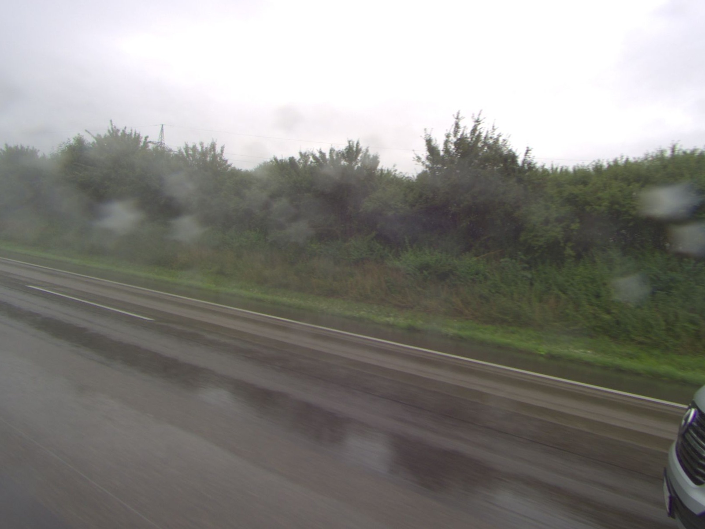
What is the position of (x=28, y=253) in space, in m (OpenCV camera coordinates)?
(-22.18, -0.74, 31.00)

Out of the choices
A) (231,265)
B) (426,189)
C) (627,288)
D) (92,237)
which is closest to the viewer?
(627,288)

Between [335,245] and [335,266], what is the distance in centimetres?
128

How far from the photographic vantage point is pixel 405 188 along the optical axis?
2334 cm

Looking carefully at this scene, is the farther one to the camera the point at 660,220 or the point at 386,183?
the point at 386,183

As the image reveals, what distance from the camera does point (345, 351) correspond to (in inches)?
331

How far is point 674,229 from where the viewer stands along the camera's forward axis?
649 inches

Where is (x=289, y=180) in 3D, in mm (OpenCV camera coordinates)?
(-3669, -4695, 25720)

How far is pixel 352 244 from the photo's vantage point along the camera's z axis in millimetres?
22230

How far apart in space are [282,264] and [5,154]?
4559 centimetres

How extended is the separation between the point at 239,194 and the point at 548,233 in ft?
65.4

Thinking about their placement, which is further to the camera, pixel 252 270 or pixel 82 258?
pixel 82 258

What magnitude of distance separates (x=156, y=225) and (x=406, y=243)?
20197 millimetres

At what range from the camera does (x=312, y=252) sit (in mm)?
23203

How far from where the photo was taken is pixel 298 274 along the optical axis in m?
22.3

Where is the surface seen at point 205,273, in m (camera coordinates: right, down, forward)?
(-8.27, 0.47, 25.09)

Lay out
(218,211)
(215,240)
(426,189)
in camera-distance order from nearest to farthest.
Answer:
(426,189)
(215,240)
(218,211)

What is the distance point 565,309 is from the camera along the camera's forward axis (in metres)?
15.0

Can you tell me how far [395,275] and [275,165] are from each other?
15198mm

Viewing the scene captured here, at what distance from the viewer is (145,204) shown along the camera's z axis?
34.0 meters

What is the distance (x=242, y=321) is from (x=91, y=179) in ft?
111

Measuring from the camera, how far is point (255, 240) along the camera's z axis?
26399 millimetres

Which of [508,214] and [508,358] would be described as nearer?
[508,358]
